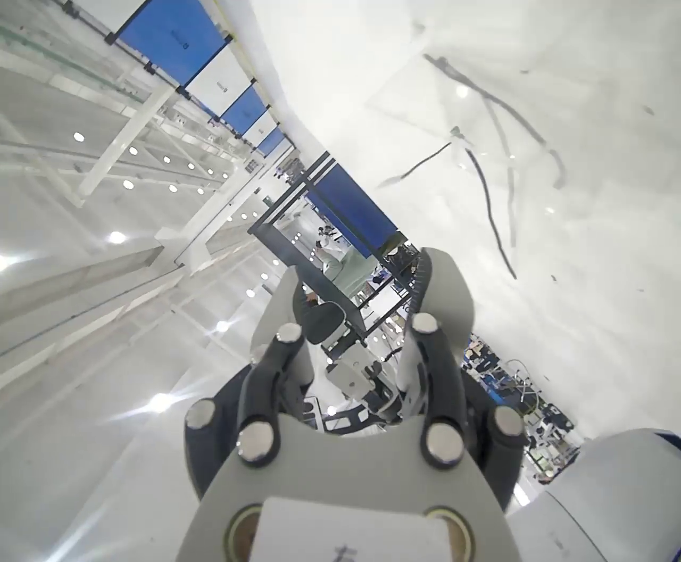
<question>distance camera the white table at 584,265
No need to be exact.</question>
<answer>It's 15 centimeters away.</answer>
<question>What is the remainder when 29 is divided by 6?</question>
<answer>5</answer>
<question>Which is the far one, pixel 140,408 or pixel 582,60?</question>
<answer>Pixel 140,408 is further.</answer>
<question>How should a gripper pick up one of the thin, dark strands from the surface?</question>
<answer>Pinch it gently near its middle</answer>
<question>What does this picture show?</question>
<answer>A tilted view past a grey and black robot gripper shows a white surface with a few dark, thin strands on it, in a bright room with ceiling lights and blue and white panels.</answer>
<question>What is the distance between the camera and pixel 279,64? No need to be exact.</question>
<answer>Close to 30 centimeters.</answer>
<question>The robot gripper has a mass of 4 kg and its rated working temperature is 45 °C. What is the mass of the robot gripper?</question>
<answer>4 kg</answer>
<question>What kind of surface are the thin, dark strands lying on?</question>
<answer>They are on a smooth, white surface.</answer>
